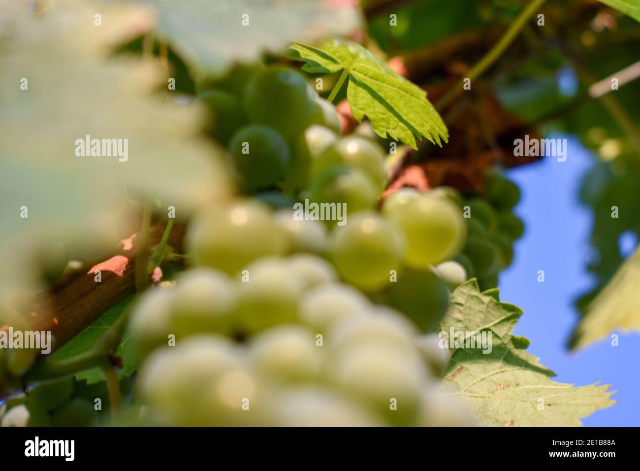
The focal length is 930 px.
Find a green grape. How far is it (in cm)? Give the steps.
Position in the image: (199, 383)
Edges: (139, 374), (256, 392)
Size in pixels = √((256 - 139)² + (392 - 374)²) = 118 px
Physical size ≈ 2.1 cm
Distance = focal length × physical size / size in pixels = 930 × 2.1 / 118 = 16.6 cm
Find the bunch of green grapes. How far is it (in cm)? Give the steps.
Position in the image: (490, 230)
Edges: (481, 287), (499, 175)
Size in pixels = √((499 - 481)² + (287 - 175)²) = 113 px
Physical size ≈ 4.3 cm
Distance = focal length × physical size / size in pixels = 930 × 4.3 / 113 = 35.4 cm
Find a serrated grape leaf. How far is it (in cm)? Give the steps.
Position in the image: (509, 369)
Edges: (448, 313), (576, 425)
Size in pixels = √((576 - 448)² + (425 - 313)²) = 170 px
Physical size ≈ 4.7 cm
Distance = focal length × physical size / size in pixels = 930 × 4.7 / 170 = 25.7 cm
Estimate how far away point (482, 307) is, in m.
0.265
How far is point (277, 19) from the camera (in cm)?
21.8
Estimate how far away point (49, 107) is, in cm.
18.0
